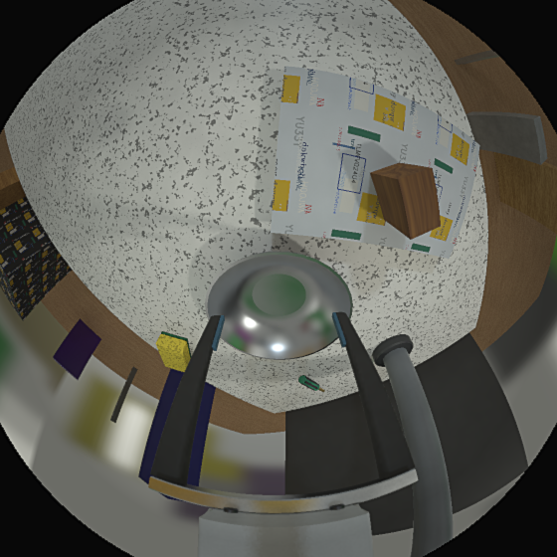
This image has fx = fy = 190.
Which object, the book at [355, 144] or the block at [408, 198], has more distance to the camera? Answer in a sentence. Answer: The book, it's more distant.
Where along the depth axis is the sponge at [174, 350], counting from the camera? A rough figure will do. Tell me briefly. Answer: 298 millimeters from the camera.
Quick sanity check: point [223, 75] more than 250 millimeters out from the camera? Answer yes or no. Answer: no
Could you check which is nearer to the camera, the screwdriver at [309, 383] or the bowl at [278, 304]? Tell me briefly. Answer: The bowl.
